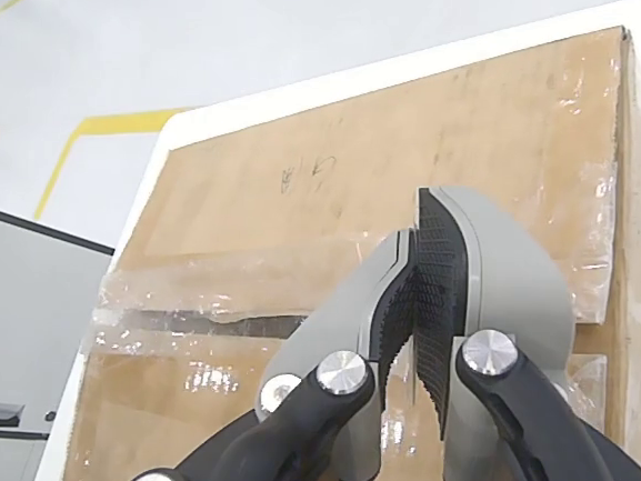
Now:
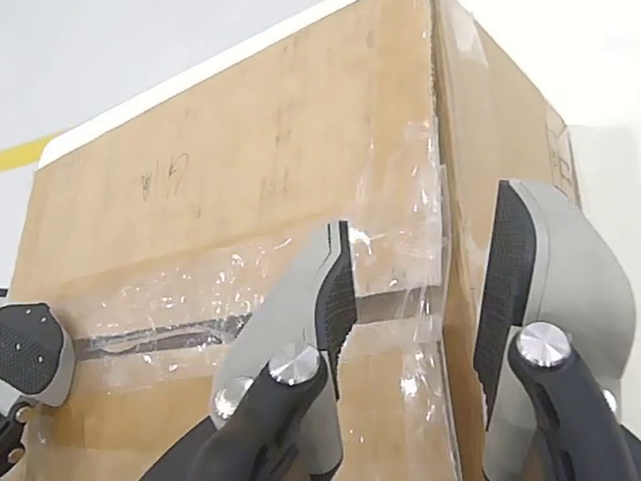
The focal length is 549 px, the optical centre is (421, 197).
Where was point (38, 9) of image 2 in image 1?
out of view
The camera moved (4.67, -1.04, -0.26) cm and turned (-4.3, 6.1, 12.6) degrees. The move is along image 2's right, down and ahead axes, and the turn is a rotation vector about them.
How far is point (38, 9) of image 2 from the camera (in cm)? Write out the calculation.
Same point in image 1: out of view, so can't triangulate
Depth by eye ≈ 221.7 cm
